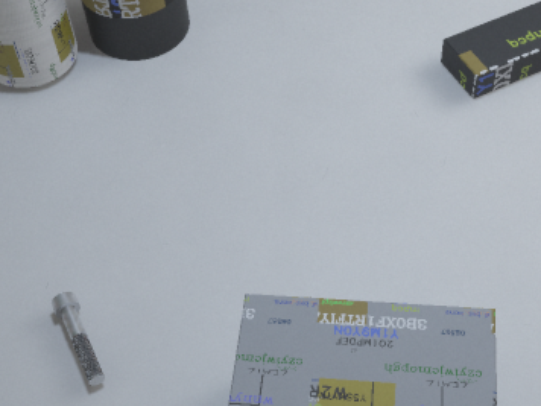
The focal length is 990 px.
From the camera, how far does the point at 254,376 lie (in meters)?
0.48

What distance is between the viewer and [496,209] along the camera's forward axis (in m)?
0.64

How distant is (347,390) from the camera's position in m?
0.47

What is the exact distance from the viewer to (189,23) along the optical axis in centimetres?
76.3

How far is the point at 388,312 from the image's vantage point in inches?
19.71

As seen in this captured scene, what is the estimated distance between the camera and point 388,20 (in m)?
0.76

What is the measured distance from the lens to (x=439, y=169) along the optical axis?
2.168 ft
